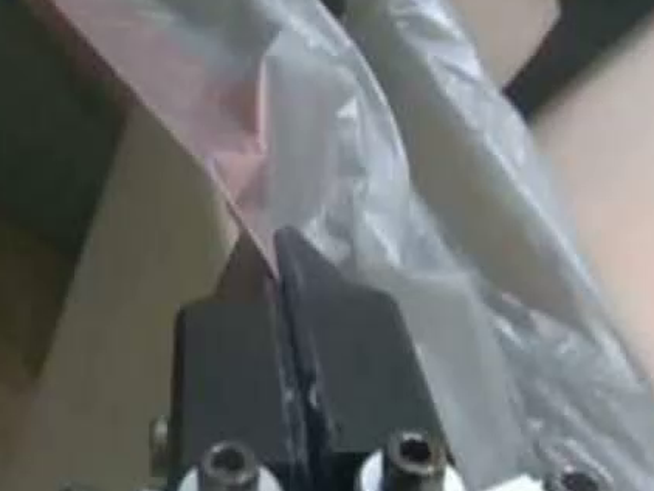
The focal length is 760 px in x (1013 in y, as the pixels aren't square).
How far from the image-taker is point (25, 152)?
53.6 cm

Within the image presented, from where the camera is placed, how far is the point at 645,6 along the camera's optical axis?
0.823 meters

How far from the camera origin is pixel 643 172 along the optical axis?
786 millimetres

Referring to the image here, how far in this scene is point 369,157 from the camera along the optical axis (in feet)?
0.599

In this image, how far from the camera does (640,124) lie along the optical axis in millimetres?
802

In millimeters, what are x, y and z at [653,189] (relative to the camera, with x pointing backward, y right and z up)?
(-774, 306, 40)

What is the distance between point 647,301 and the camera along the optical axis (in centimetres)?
74.6

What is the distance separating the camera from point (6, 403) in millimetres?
648

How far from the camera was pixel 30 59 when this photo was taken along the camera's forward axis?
0.482 meters

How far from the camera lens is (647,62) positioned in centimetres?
82.0
